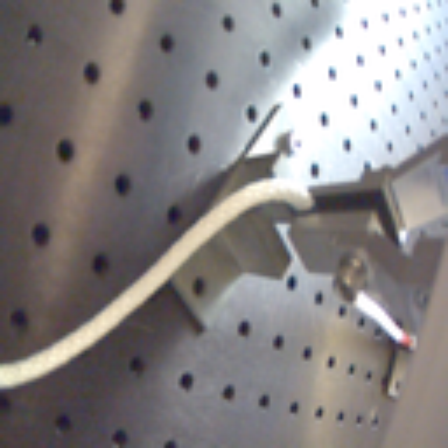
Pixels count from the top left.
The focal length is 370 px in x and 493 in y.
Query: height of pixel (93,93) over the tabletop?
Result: 0 millimetres
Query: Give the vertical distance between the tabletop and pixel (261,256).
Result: 24 millimetres
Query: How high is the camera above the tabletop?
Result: 135 millimetres
